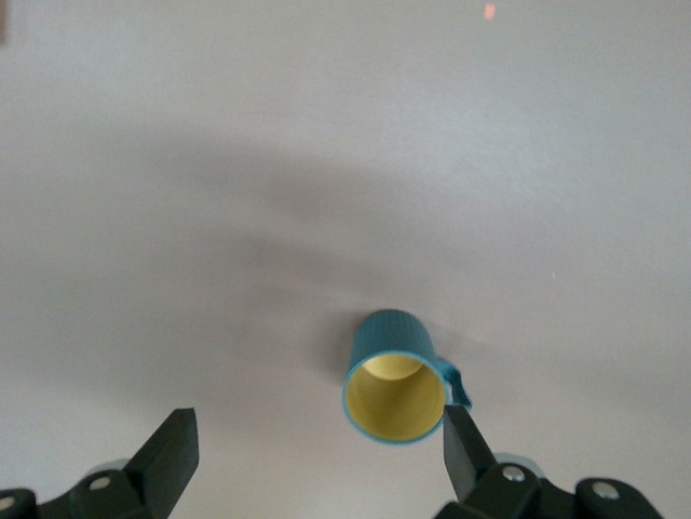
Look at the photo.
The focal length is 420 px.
**Question:** What is the distance between the camera and the surface at (241, 64)? Reply in plain English.
**Answer:** From the viewpoint of this photo, the surface at (241, 64) is 14.0 in away.

**Question:** Farther one, the surface at (13, 332) or the surface at (615, 119)? Reply in plain English.
**Answer:** Between the surface at (13, 332) and the surface at (615, 119), the greater distance from the camera belongs to the surface at (13, 332).

**Question:** Say whether the surface at (92, 17) sits closer to the lens than the surface at (147, 455) does.
**Answer:** No.

**Question:** what is distance of the surface at (208, 426) to the camera
Reply in plain English.
**Answer:** The estimated depth of the surface at (208, 426) from the camera is 17.7 in.

**Question:** the depth at the surface at (527, 254)? Reply in plain English.
**Answer:** Looking through the camera, the surface at (527, 254) is about 14.6 in away.

